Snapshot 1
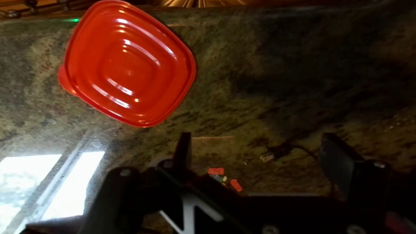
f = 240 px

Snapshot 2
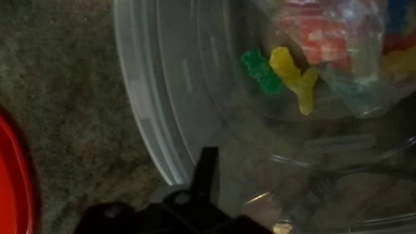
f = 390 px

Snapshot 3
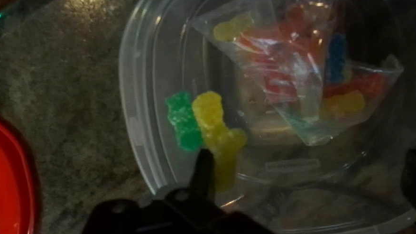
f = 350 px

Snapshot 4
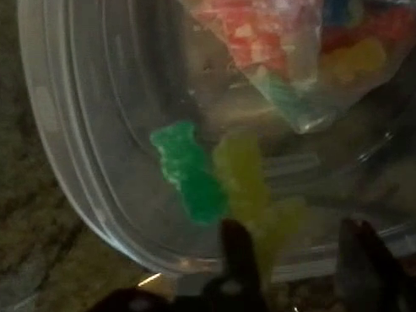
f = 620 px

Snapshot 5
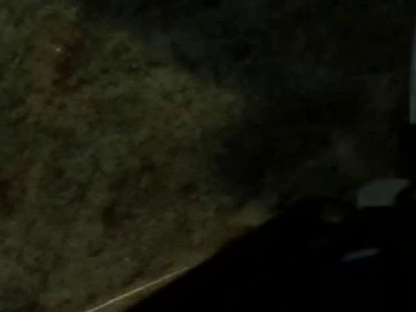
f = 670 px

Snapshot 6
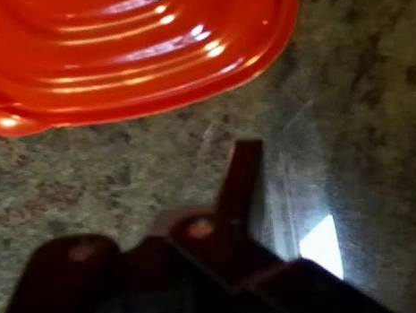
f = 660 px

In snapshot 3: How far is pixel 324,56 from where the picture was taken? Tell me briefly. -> About 191 mm.
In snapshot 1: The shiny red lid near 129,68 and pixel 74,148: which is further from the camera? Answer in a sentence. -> It would be pixel 74,148.
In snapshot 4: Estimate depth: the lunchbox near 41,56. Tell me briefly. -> About 195 mm from the camera.
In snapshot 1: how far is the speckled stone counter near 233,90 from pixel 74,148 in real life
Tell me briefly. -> 280 mm
